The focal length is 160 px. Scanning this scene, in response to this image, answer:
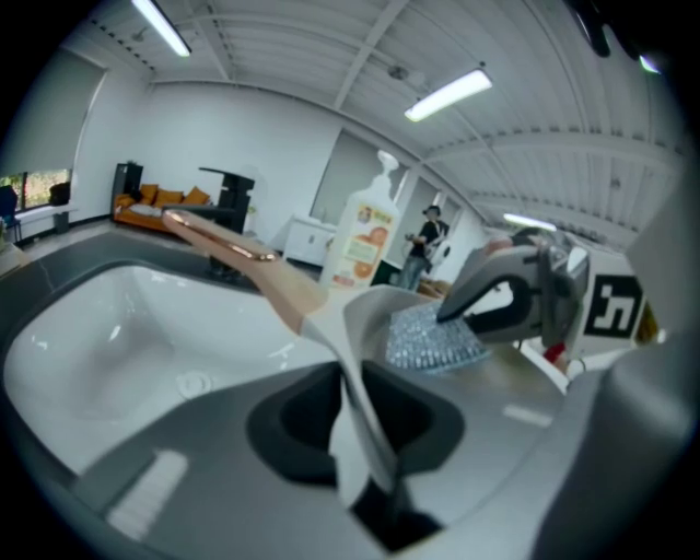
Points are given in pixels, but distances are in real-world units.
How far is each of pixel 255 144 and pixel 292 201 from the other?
3.618 feet

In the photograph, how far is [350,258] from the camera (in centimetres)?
29.8

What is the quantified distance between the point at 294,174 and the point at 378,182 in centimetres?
265.9

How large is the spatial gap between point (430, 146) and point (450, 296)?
134.80 inches

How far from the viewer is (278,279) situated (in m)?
0.11

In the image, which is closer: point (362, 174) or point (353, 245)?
point (353, 245)

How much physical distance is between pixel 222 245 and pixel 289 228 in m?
2.77

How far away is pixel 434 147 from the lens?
7.303 ft

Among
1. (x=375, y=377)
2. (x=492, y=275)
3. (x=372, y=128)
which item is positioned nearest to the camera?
(x=375, y=377)

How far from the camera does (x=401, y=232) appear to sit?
3.23 meters

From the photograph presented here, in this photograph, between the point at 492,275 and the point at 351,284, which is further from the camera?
the point at 351,284

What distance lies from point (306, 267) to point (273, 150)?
1.95 metres

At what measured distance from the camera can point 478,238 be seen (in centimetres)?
374.2

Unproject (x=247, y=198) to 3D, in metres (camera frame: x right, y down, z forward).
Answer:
(-0.182, -0.143, 0.243)

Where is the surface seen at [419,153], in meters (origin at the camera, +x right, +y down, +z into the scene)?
(1.232, -2.293, 2.429)

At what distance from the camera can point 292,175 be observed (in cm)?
226.4

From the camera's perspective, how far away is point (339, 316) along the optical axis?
0.12 meters

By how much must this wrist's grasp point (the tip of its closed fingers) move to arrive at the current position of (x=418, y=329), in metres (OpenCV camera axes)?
(0.056, -0.005, 0.039)

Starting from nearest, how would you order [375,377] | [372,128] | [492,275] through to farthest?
[375,377] → [492,275] → [372,128]

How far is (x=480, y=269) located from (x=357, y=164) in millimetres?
3121

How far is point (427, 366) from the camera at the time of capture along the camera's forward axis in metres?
0.11

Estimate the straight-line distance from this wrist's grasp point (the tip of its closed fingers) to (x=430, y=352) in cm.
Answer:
5.6

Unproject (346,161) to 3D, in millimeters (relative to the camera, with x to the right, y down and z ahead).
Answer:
(-91, -2023, 2449)

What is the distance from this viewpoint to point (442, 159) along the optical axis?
219.3 cm

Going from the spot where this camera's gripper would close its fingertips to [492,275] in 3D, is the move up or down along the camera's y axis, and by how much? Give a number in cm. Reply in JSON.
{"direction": "up", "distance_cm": 5.7}

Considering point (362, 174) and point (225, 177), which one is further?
point (362, 174)

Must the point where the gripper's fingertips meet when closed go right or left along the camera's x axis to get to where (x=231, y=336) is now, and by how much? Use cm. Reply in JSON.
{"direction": "left", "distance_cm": 15.7}
